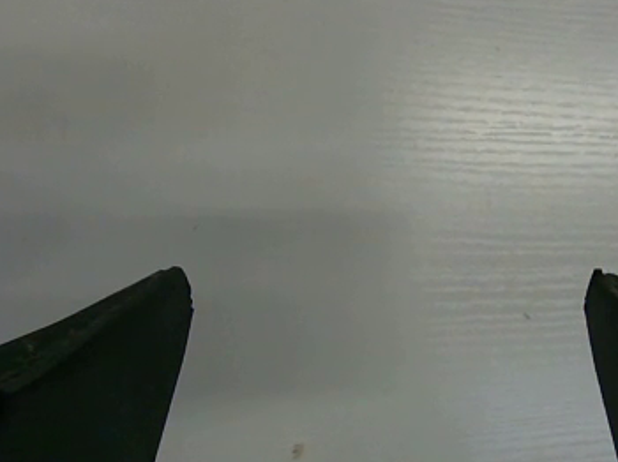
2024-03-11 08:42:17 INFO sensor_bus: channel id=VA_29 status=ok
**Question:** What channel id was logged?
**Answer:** The logged channel id was VA_29.

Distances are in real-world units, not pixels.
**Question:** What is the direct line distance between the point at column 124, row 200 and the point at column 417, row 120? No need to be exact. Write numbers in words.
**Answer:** Four inches

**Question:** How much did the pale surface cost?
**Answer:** The photo can't show what it cost.

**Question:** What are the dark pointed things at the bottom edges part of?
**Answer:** Gripper

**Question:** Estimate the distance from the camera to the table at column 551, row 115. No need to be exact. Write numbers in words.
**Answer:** Ten inches

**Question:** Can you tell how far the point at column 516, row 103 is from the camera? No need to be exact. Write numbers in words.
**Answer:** Ten inches

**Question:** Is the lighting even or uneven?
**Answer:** Uneven

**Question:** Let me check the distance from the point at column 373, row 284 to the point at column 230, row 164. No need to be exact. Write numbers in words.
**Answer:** Three inches

